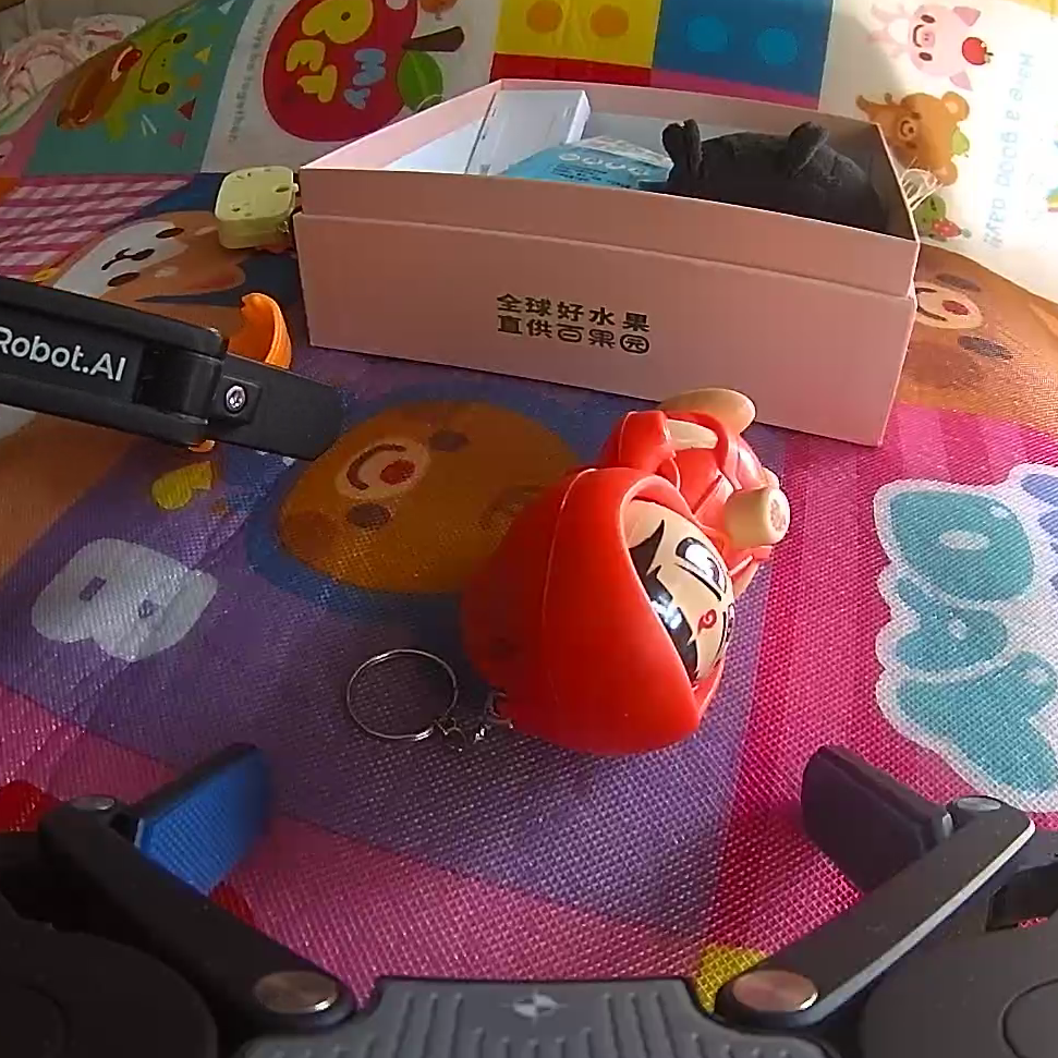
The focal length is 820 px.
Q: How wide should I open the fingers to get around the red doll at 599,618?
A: 1.6 inches
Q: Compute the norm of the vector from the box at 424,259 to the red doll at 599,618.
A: 6.4 inches
